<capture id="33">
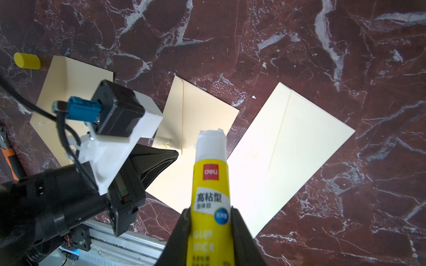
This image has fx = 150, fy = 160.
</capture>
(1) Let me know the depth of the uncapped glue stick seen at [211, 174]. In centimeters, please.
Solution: 9.3 centimetres
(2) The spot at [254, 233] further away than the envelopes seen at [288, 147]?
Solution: Yes
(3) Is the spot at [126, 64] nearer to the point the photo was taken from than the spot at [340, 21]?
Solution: No
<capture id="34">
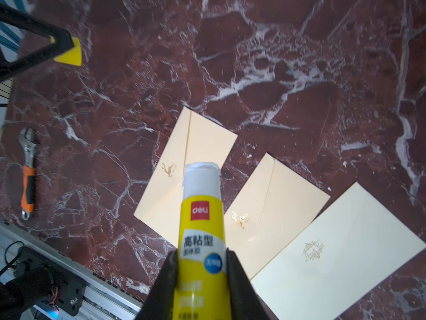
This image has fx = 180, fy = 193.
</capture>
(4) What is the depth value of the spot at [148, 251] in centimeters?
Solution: 34.2 centimetres
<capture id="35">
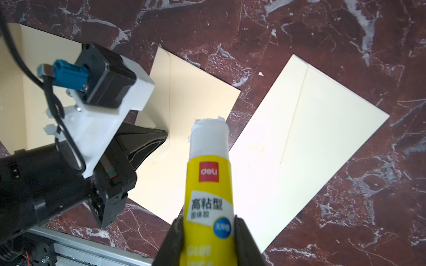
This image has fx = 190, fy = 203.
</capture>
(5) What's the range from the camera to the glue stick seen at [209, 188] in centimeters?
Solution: 9.2 centimetres
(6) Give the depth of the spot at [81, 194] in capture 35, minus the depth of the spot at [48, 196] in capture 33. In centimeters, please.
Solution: 3.6 centimetres
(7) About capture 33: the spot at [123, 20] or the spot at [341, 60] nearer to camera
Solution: The spot at [341, 60]
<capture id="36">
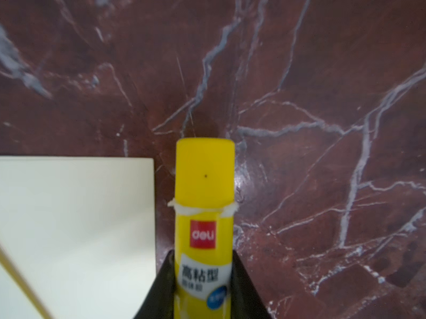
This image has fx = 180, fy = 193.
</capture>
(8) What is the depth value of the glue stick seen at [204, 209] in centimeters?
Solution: 6.8 centimetres
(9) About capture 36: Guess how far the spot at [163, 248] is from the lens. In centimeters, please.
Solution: 10.3 centimetres
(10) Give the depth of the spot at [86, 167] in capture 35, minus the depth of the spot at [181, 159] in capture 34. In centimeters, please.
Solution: -17.6 centimetres
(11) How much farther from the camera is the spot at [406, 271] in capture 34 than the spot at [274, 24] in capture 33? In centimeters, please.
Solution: 8.1 centimetres
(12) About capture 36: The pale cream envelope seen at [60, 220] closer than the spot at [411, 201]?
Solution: Yes
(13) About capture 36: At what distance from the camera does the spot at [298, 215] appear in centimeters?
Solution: 11.7 centimetres
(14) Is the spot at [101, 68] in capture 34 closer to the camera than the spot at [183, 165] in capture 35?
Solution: No
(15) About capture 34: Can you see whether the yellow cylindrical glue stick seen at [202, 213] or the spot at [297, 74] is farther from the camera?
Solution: The spot at [297, 74]
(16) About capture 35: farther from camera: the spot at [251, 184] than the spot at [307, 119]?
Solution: Yes
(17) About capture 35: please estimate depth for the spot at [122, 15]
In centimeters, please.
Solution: 22.2 centimetres
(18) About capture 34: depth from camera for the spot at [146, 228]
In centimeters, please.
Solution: 34.3 centimetres
